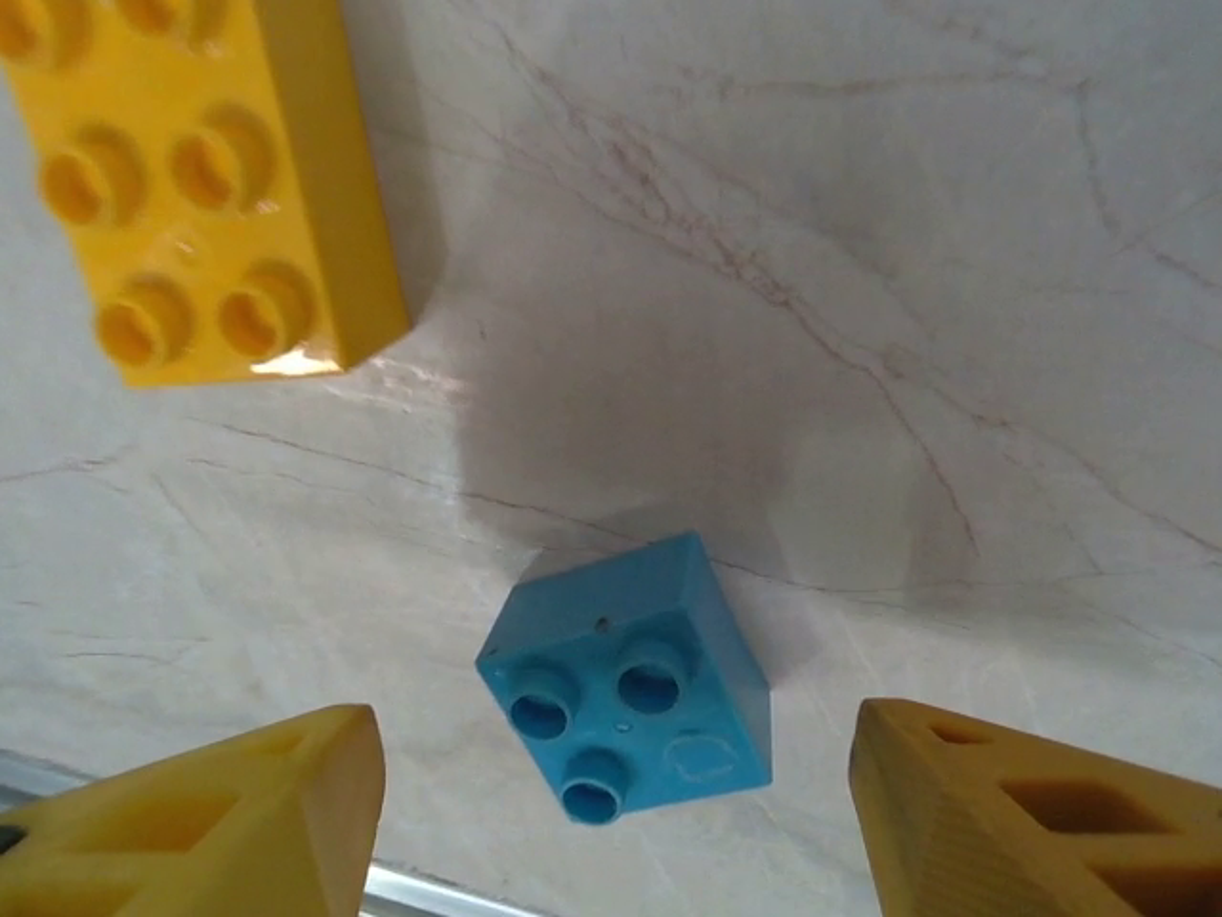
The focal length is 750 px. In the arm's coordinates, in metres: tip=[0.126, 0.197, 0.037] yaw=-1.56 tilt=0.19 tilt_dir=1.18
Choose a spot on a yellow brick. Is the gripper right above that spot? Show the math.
Yellow brick: pixel (199, 182)
Spot straight below the gripper: (620, 715)
Offset right in the picture ≈ -0.046 m
Offset up in the picture ≈ 0.066 m
Picture right, in the arm's axes = (cos(yaw), sin(yaw)) = (cos(-1.56), sin(-1.56)) = (0.011, -1.000)
Picture up, in the arm's axes = (-sin(yaw), cos(yaw)) = (1.000, 0.011)
Move = offset right · picture right + offset up · picture up = -0.046 · (0.011, -1.000) + 0.066 · (1.000, 0.011) = (0.065, 0.047) m
New position = tip + move = (0.126, 0.197) + (0.065, 0.047) = (0.191, 0.244) m
Length of the move = √(0.065² + 0.047²) = 0.080 m
Lined up (within 0.02 m)? 0.080 ≥ 0.02, so no
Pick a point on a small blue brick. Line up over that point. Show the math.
Small blue brick: pixel (631, 700)
Spot straight below the gripper: (620, 715)
Offset right in the picture ≈ 0.001 m
Offset up in the picture ≈ 0.003 m
Picture right, in the arm's axes = (cos(yaw), sin(yaw)) = (cos(-1.56), sin(-1.56)) = (0.011, -1.000)
Picture up, in the arm's axes = (-sin(yaw), cos(yaw)) = (1.000, 0.011)
Move = offset right · picture right + offset up · picture up = 0.001 · (0.011, -1.000) + 0.003 · (1.000, 0.011) = (0.003, -0.001) m
New position = tip + move = (0.126, 0.197) + (0.003, -0.001) = (0.129, 0.196) m
Length of the move = √(0.003² + (-0.001)²) = 0.003 m
Lined up before moving (within 0.02 m)? 0.003 < 0.02, so yes
